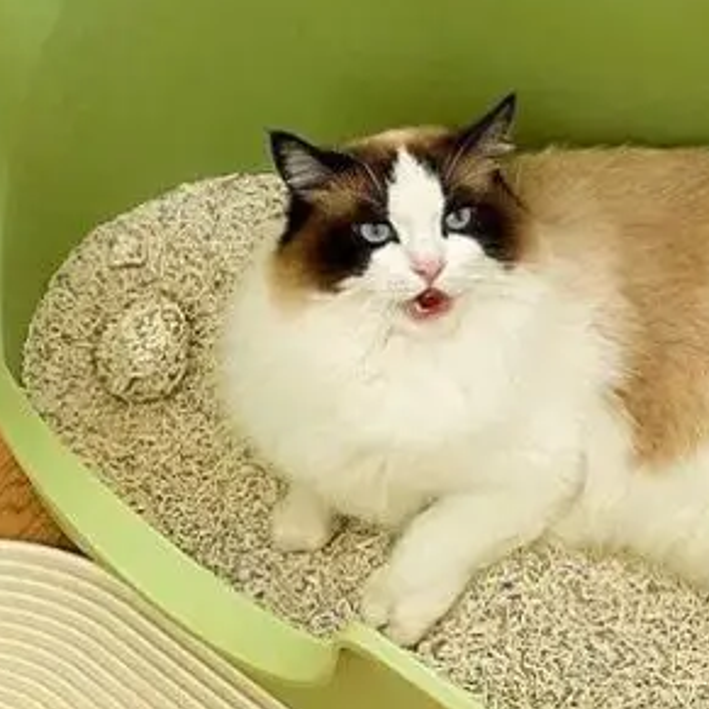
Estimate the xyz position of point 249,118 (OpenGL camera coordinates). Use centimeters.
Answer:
(-8, 19, -167)

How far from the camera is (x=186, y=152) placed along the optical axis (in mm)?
1677

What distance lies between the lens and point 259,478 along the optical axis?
1.58 m

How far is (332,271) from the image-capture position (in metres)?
1.31

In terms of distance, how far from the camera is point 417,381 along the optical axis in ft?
4.43

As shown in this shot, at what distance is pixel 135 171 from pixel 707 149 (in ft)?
1.51

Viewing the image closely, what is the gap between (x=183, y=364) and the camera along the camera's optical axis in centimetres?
161

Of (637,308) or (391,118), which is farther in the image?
(391,118)

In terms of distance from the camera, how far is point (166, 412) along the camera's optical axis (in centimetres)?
161

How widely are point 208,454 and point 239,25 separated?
33 cm

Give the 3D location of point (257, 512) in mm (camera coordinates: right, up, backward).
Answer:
(-72, -118, -1562)

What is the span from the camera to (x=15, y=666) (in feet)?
5.02

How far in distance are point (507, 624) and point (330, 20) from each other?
1.57ft

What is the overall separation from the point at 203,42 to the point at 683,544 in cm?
53

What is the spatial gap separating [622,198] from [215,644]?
0.45m

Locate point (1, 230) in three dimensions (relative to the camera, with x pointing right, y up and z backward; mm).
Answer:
(-258, 92, -1536)

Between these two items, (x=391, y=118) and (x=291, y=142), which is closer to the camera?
(x=291, y=142)

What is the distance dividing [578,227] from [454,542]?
0.23 meters

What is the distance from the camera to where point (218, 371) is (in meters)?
1.59

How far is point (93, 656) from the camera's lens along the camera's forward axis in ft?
5.02

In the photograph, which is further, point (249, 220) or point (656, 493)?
point (249, 220)
